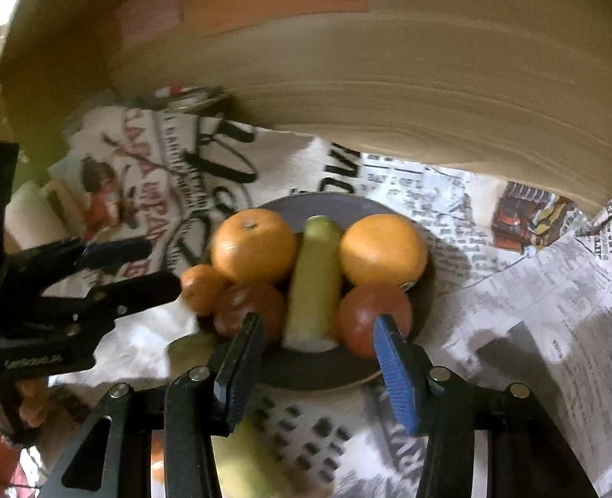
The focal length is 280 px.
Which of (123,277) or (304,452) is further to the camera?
(123,277)

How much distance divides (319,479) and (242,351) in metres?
0.111

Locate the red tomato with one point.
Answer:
(370, 315)

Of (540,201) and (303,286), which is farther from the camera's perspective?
(540,201)

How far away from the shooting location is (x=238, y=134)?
261 millimetres

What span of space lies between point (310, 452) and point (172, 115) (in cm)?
31.2

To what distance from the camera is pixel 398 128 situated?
26.5 centimetres

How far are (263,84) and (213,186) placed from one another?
0.136 metres

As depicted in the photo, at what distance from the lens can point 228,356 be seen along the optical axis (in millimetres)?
85

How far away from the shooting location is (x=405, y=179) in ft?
0.955

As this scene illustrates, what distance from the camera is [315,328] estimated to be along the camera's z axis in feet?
0.524

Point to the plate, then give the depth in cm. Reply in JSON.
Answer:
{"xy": [325, 376], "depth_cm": 15.9}

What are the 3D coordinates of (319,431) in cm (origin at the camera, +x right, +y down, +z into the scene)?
(0.7, 11.3, 14.5)

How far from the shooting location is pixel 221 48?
26.4 cm

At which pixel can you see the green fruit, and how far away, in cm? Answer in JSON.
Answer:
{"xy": [314, 279], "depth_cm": 18.5}

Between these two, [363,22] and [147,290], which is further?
[363,22]

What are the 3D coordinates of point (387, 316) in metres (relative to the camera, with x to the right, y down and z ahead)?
(0.034, 0.028, 0.111)

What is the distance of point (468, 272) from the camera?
21.5 cm

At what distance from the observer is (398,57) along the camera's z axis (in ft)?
0.683

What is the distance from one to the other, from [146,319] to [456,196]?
340 millimetres

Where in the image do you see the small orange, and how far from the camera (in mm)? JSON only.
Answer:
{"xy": [201, 288], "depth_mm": 182}
